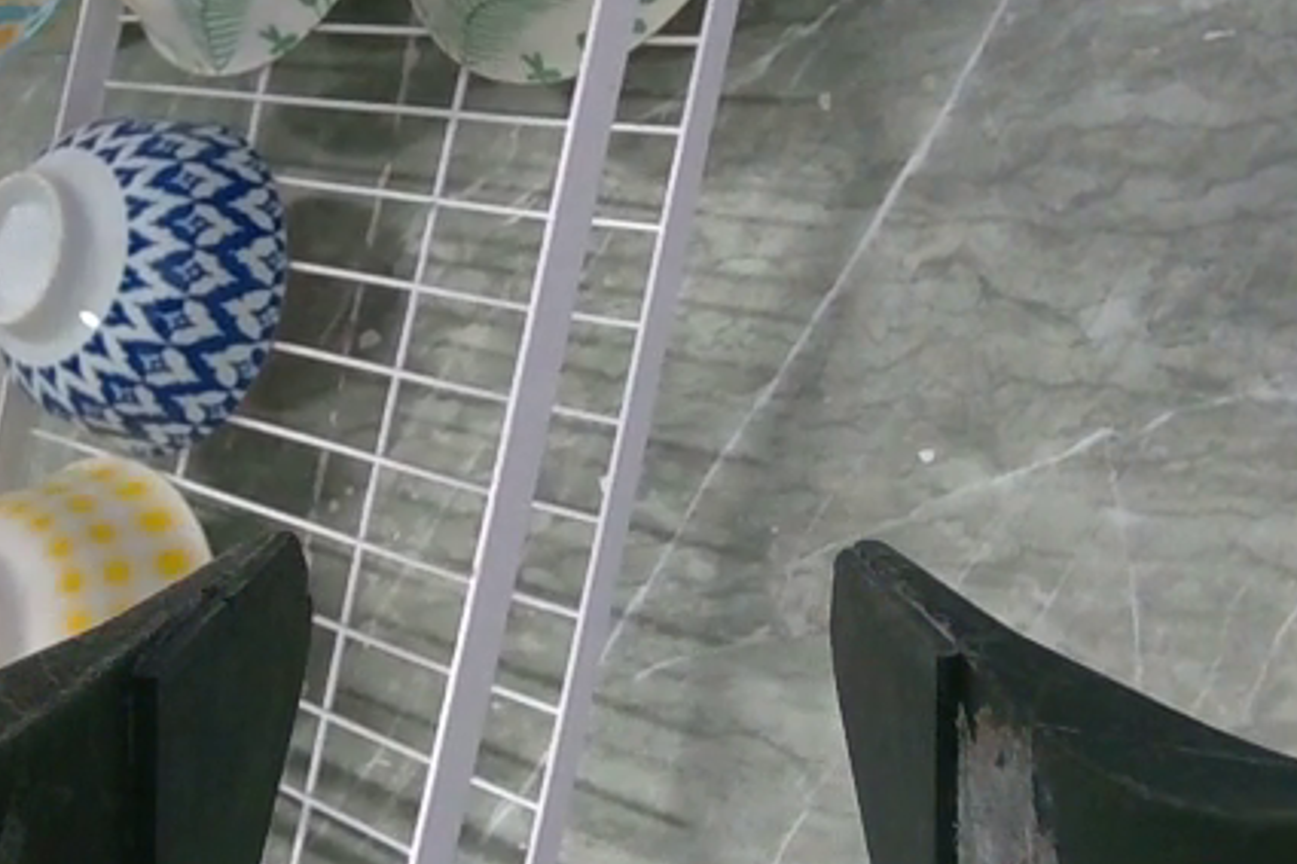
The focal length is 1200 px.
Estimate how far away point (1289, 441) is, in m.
0.282
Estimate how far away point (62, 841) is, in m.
0.081
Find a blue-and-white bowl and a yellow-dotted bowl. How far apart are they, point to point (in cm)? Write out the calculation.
Blue-and-white bowl: at (126, 261), depth ≈ 35.8 cm
Yellow-dotted bowl: at (59, 557), depth ≈ 36.4 cm
Difference in the image plane ≈ 9.2 cm
Depth difference = 36.4 - 35.8 = 0.6 cm
Distance = sqrt(difference in the image plane^2 + depth difference^2) = sqrt(9.2^2 + 0.6^2) = 9.2 cm
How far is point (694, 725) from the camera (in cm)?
34.7
